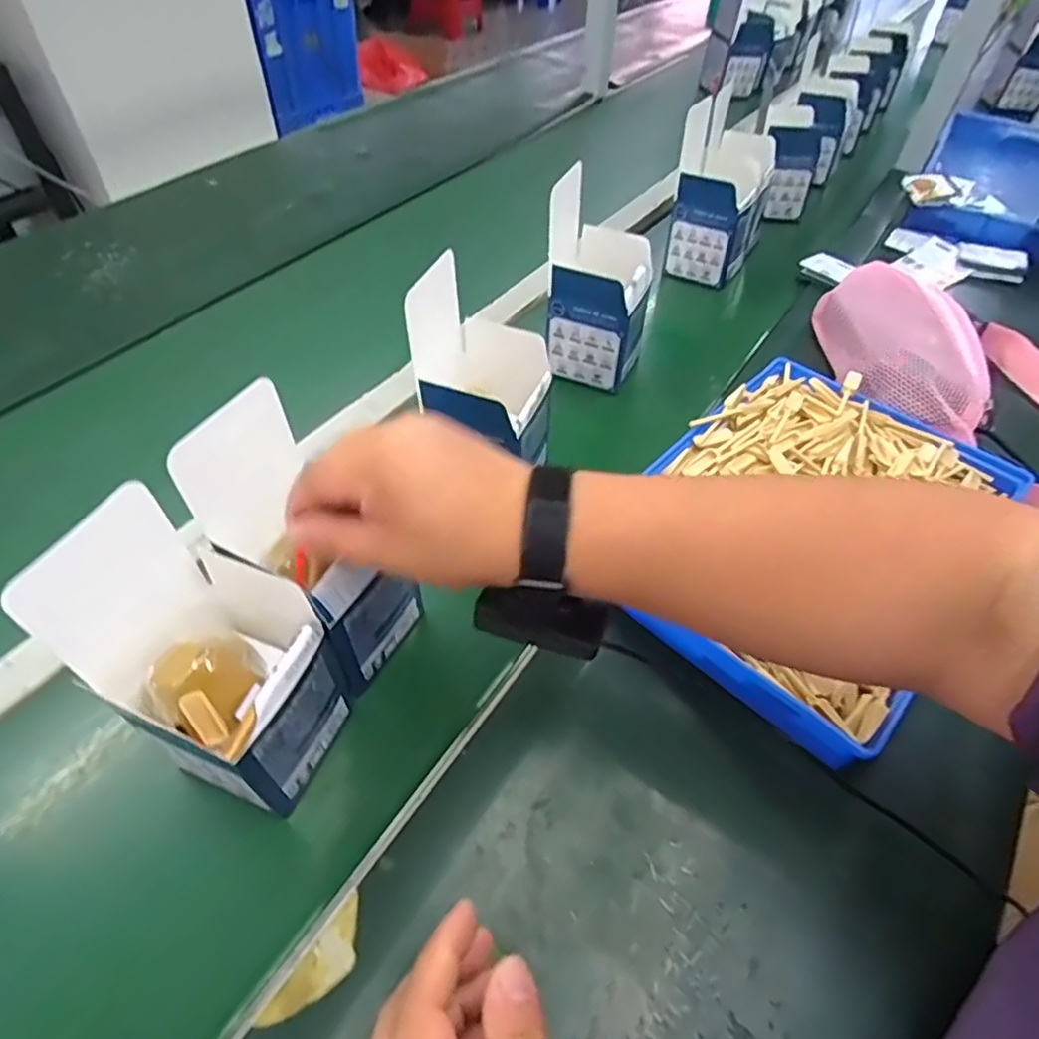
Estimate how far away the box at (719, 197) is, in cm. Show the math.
Endpoints: (731, 83), (699, 285)
Actual span ≈ 25.3 cm
Span in pixels = sqrt((731 - 699)^2 + (285 - 83)^2) = 205 px
Focal length ≈ 630 px
Depth = focal length * actual span / span in pixels = 630 * 25.3 / 205 = 77.8 cm
